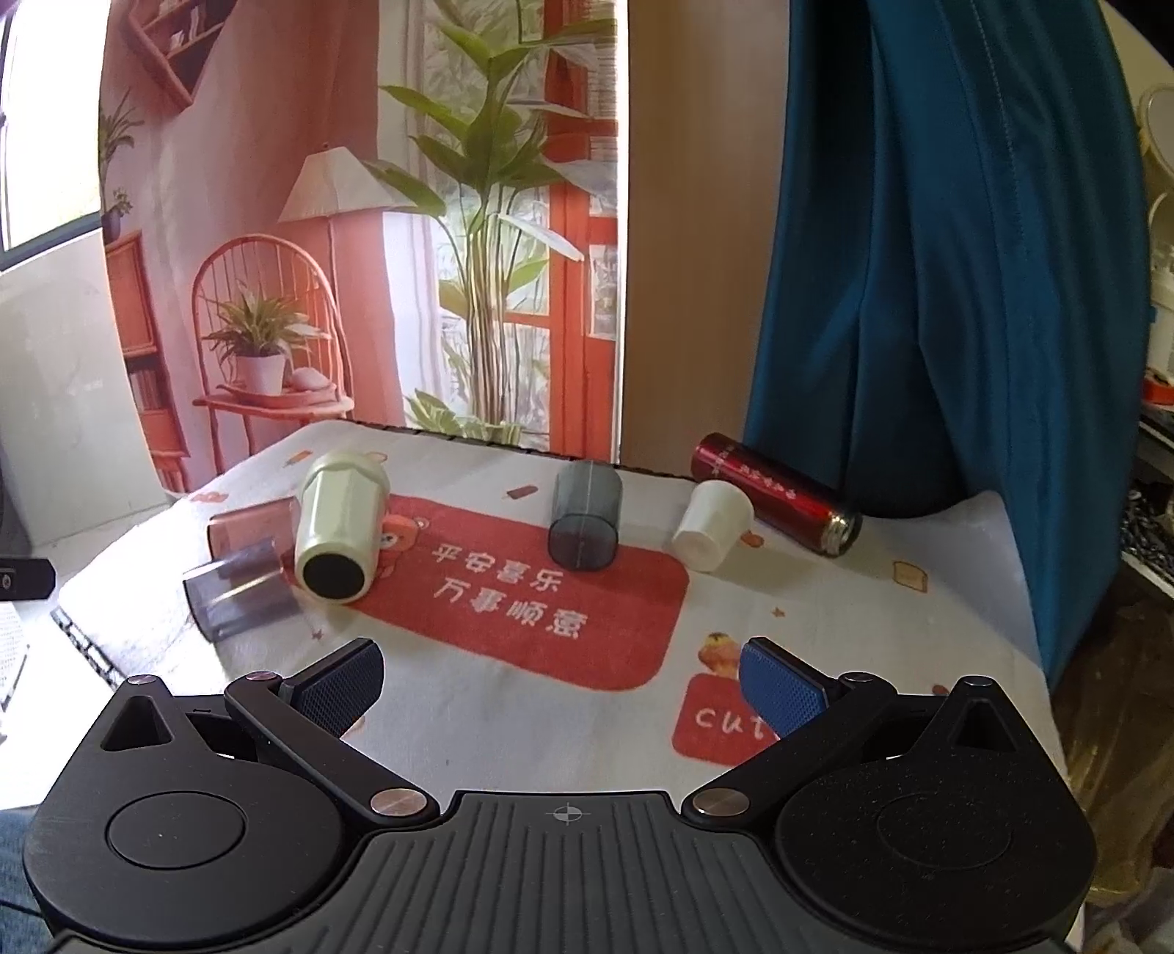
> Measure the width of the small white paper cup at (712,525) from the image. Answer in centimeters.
roughly 5.7 cm
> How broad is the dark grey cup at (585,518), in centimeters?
roughly 6.1 cm
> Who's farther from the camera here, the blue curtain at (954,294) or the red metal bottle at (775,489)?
the red metal bottle
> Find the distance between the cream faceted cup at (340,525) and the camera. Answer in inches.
roughly 16.9 in
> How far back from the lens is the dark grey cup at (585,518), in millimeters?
roughly 471 mm
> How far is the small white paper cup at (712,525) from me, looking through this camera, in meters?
roughly 0.468 m
